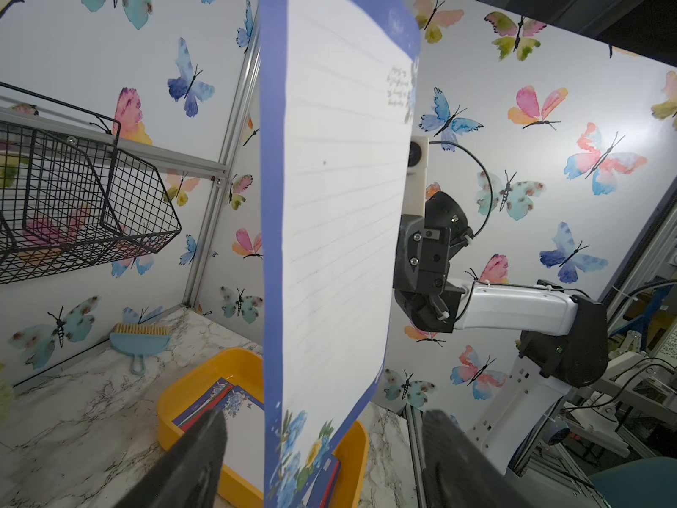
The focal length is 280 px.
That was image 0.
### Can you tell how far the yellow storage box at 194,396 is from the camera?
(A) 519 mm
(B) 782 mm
A

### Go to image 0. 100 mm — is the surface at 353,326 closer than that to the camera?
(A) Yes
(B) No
B

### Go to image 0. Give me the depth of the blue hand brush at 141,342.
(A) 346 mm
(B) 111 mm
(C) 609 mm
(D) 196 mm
C

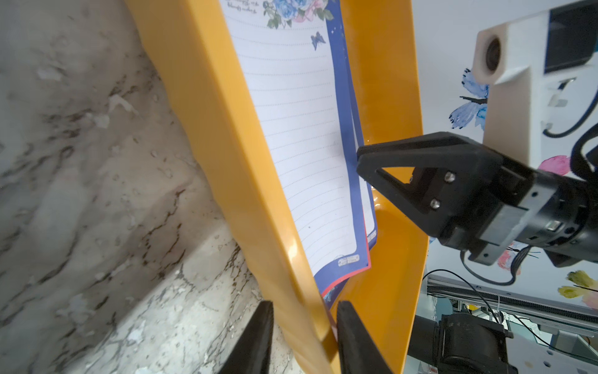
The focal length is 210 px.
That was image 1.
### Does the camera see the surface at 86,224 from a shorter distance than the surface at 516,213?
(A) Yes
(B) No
A

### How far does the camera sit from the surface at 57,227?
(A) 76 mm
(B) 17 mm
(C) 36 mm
A

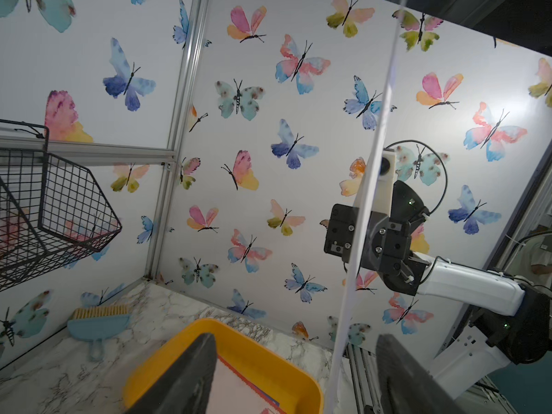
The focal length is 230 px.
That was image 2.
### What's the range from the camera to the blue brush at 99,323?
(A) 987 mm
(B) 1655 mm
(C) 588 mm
C

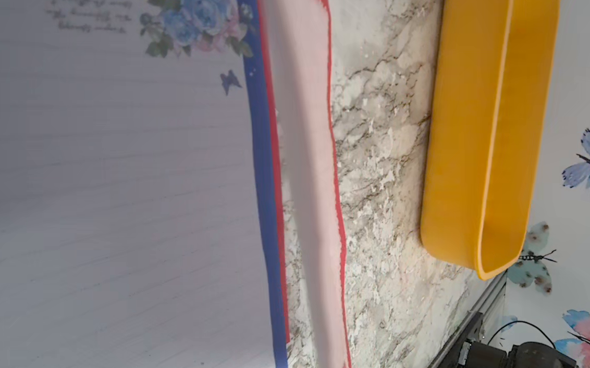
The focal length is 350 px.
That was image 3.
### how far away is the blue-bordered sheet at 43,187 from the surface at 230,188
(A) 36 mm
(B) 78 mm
B

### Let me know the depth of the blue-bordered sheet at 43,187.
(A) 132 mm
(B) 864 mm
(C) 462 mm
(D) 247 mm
A

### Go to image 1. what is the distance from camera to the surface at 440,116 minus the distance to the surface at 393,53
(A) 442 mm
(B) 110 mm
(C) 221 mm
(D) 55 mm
C

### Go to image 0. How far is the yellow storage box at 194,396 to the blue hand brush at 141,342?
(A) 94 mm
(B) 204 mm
B

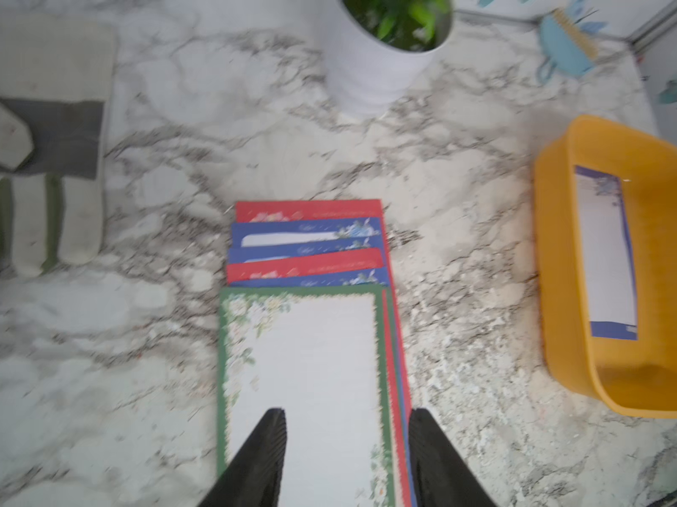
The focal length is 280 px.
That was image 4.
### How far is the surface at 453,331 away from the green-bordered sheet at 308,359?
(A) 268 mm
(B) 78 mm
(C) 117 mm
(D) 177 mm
D

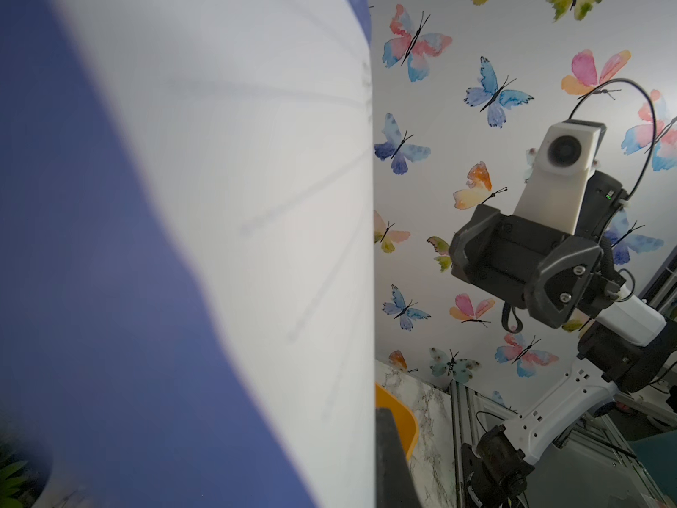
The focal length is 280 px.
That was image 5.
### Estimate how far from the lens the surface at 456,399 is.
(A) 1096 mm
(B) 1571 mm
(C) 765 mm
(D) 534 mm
C

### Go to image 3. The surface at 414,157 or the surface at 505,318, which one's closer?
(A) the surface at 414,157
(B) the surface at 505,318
A

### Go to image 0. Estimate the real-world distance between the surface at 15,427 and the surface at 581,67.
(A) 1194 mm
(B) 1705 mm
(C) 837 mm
A

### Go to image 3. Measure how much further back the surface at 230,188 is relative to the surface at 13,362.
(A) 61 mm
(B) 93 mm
A

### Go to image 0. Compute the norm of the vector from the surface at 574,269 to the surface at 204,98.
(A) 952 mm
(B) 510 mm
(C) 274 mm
A

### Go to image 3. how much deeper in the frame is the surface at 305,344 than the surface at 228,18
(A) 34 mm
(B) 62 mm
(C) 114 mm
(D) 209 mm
B

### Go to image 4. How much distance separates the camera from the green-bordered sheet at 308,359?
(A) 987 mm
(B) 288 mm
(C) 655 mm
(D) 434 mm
B

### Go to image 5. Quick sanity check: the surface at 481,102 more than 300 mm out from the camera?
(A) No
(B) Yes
B

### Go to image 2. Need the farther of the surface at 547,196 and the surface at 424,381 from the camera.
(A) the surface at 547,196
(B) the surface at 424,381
A

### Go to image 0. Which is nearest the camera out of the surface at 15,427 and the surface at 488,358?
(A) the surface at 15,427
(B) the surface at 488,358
A

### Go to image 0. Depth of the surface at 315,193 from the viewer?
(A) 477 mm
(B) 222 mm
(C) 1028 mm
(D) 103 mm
D

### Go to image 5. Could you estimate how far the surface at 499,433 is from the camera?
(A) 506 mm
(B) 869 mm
A

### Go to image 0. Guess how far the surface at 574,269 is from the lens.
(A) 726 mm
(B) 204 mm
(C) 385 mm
A

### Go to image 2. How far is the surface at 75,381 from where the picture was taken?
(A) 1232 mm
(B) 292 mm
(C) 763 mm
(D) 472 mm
D

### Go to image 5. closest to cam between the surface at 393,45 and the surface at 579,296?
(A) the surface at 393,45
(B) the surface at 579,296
B

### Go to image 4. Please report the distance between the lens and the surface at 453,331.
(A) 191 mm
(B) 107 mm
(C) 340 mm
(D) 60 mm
C

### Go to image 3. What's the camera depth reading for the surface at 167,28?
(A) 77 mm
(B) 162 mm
B

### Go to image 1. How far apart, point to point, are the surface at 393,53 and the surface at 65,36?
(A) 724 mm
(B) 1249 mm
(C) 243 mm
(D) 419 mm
C

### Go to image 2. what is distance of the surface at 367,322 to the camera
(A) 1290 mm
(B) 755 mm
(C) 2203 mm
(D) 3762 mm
B

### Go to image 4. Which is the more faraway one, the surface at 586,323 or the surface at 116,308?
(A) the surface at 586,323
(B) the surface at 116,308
A

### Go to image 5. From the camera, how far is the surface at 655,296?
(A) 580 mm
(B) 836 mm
A

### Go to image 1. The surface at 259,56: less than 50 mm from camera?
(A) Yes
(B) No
B

